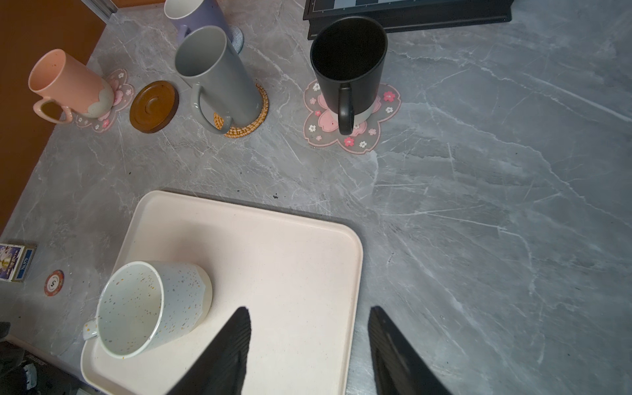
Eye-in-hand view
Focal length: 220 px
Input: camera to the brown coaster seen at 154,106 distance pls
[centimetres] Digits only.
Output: 45
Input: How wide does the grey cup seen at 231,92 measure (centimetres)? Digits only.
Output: 8
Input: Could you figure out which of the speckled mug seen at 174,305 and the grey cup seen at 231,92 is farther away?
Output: grey cup
